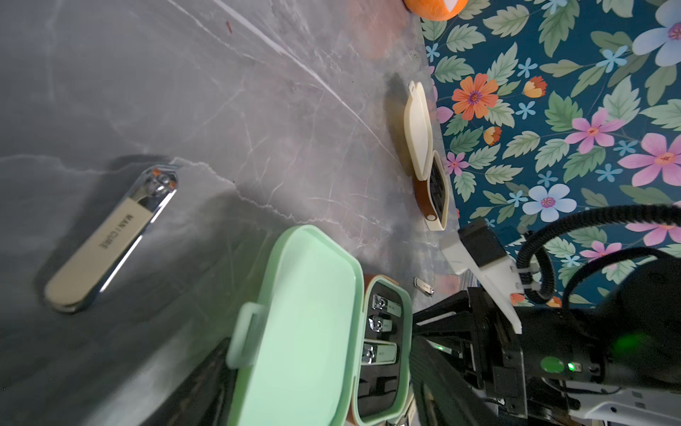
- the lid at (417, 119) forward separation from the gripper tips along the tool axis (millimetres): 273
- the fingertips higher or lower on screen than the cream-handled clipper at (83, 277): lower
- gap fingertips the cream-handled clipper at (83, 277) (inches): 3.6
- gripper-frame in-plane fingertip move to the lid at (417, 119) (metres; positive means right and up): (0.117, 0.052)
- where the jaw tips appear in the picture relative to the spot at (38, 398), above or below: above
